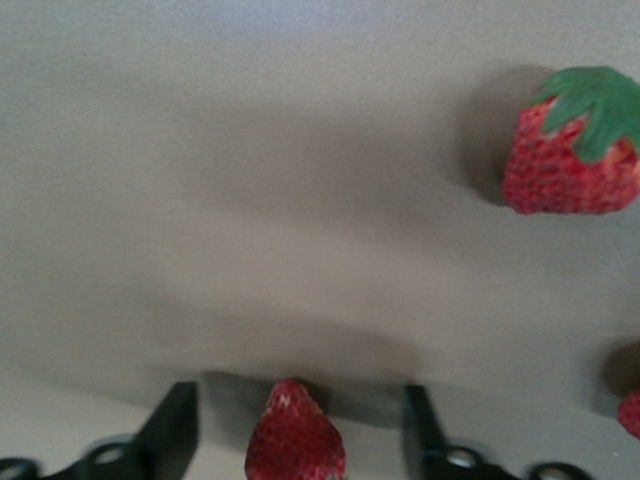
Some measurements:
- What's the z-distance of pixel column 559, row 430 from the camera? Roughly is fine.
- Its depth is about 15 centimeters.
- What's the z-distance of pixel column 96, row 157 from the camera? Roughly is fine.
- Its depth is about 14 centimeters.
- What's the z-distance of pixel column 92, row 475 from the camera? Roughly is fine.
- Its depth is about 11 centimeters.
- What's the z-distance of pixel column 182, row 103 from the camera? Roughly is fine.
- Its depth is about 13 centimeters.
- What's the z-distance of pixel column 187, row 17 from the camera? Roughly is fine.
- Its depth is about 12 centimeters.
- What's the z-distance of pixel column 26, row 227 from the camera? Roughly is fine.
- Its depth is about 15 centimeters.
